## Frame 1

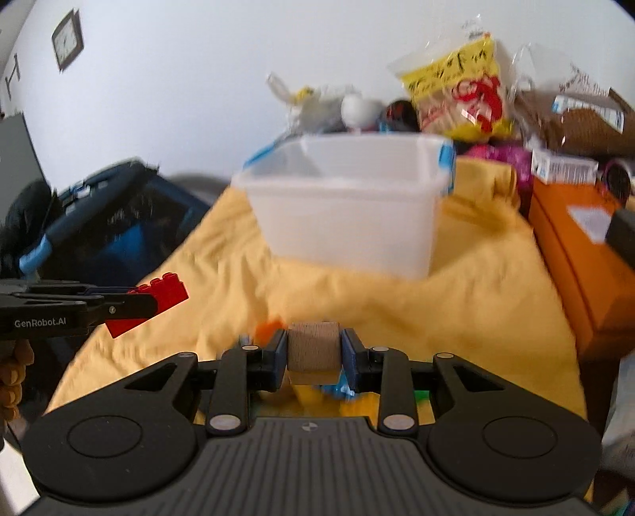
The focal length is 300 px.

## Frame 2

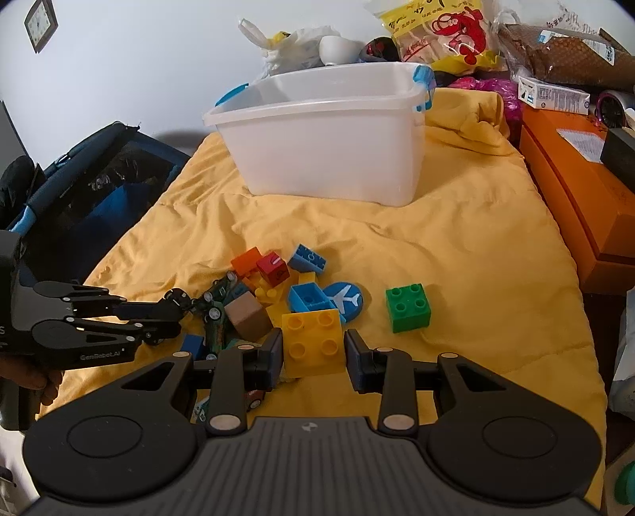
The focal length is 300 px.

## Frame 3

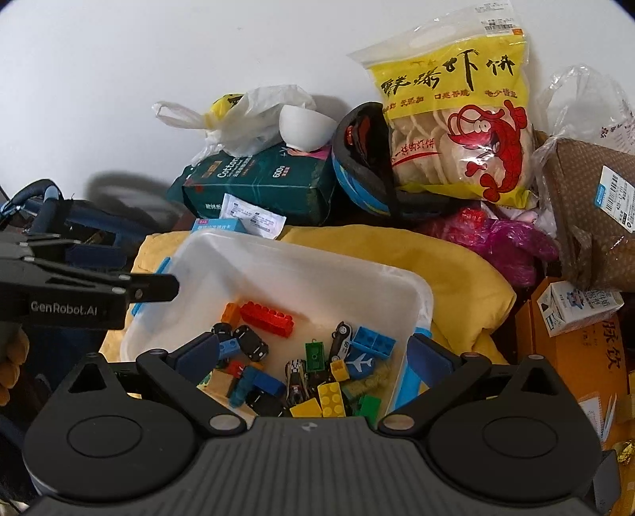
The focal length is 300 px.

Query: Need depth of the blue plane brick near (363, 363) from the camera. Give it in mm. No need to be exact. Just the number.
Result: 334
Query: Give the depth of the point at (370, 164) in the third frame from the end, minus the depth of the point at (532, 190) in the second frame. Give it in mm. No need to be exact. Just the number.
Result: 158
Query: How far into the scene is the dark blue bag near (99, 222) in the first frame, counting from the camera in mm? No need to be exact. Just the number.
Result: 539
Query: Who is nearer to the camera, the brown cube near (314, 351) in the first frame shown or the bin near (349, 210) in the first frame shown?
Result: brown cube
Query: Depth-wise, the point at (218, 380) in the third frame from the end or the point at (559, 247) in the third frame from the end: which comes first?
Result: point at (218, 380) in the third frame from the end
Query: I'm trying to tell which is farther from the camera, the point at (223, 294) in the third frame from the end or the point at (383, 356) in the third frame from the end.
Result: point at (223, 294) in the third frame from the end
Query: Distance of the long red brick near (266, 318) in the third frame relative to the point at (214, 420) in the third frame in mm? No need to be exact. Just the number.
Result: 334
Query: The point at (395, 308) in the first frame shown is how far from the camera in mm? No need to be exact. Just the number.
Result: 329
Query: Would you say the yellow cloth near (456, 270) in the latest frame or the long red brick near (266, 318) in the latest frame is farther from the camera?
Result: long red brick
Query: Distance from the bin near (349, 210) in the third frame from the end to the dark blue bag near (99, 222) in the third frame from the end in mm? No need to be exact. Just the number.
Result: 570
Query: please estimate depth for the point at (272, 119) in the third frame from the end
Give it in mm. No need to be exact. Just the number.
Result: 827
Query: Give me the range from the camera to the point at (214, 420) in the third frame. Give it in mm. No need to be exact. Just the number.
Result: 56
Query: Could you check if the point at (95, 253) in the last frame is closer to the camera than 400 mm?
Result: yes
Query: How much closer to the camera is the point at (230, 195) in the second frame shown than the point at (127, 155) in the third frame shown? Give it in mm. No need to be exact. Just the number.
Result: 311
